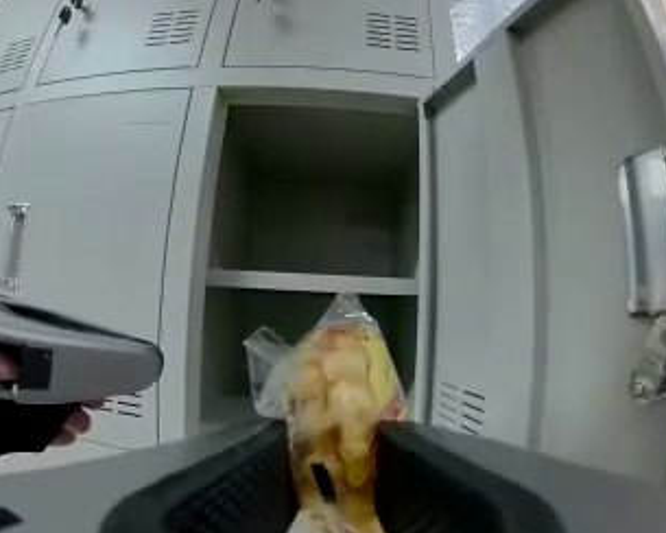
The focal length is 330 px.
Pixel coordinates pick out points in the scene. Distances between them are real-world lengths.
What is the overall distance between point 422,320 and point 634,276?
20.7cm

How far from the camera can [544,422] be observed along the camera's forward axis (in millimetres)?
188

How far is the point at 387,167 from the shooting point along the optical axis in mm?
605

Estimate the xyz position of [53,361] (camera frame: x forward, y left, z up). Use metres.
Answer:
(0.110, 0.113, -0.040)

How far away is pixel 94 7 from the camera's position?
349mm

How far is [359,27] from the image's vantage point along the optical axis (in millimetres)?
360

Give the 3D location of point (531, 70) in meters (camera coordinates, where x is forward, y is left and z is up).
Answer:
(0.209, -0.155, 0.152)

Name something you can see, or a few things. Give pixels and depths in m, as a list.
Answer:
- open locker [315, 263]: 0.730 m

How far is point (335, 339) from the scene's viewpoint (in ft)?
0.38

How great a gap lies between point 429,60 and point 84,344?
0.44 m

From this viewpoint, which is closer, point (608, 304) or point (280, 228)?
point (608, 304)

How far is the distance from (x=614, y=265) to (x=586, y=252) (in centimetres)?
2.1

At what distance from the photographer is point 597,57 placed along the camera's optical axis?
6.06 inches

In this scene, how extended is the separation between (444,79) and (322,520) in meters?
0.38

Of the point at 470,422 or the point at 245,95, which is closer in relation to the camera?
the point at 470,422

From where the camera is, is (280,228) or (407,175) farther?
(280,228)

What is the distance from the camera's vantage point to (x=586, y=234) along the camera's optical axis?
0.568ft

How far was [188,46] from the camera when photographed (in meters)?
0.35
